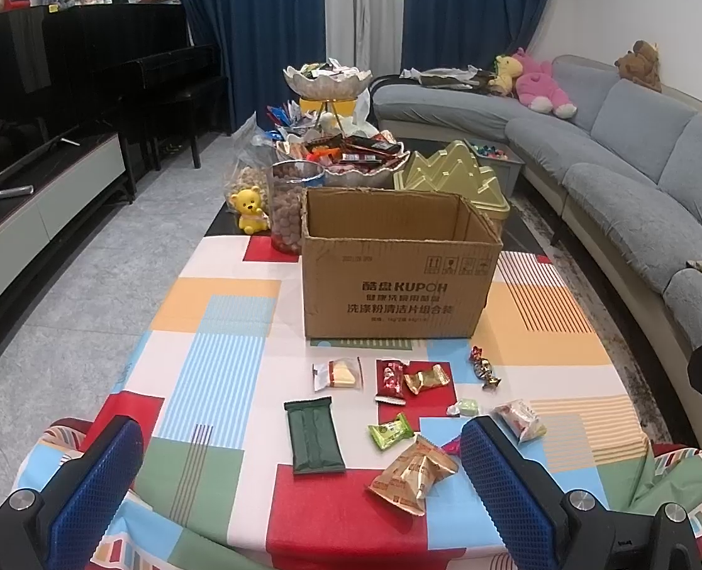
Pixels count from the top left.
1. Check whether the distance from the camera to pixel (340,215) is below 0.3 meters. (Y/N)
N
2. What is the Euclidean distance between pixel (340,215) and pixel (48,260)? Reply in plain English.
My estimate is 1.247 meters.
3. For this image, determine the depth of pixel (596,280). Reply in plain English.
The camera is 1.378 meters from pixel (596,280).
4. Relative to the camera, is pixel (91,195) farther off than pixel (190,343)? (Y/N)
Y
